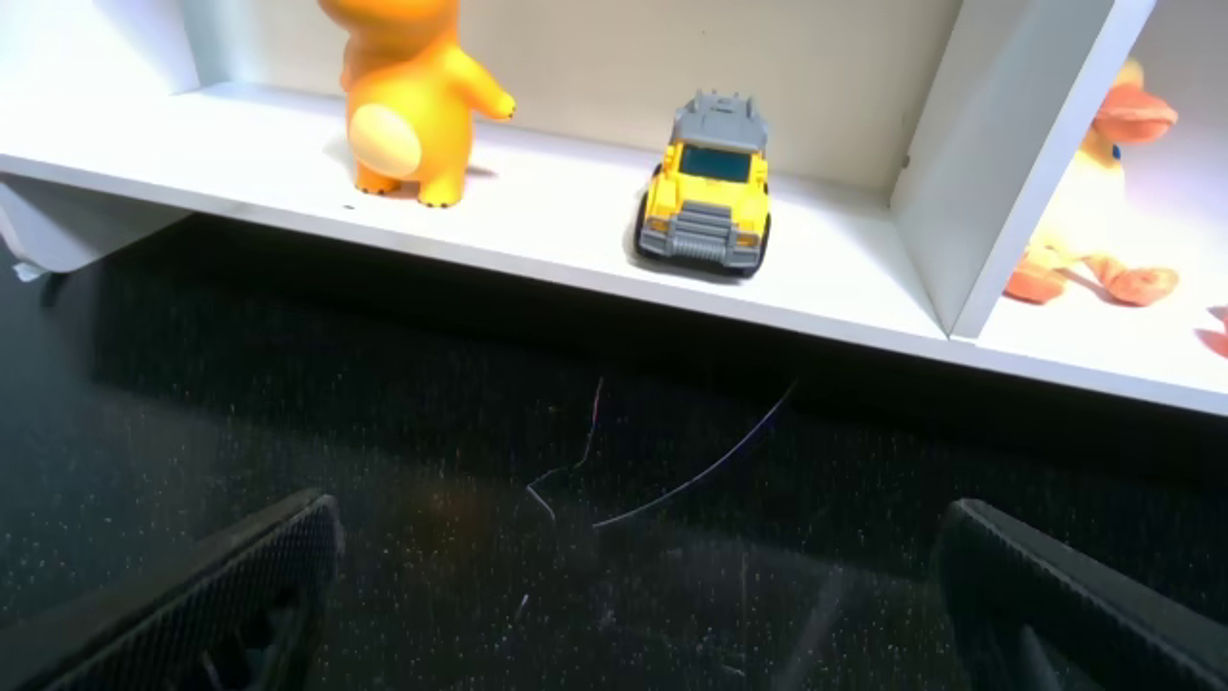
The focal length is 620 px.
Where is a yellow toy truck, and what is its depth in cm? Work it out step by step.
Location: (705, 210)
Edges: (657, 169), (768, 191)
Span in pixels = √((768 - 657)² + (191 - 169)²) = 113 px
Physical span ≈ 5.3 cm
Distance from the camera = focal length · physical span / span in pixels = 620 · 5.3 / 113 = 29.1 cm
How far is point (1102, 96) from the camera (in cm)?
23.3
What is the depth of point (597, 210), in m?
0.36
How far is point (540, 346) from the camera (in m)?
0.41
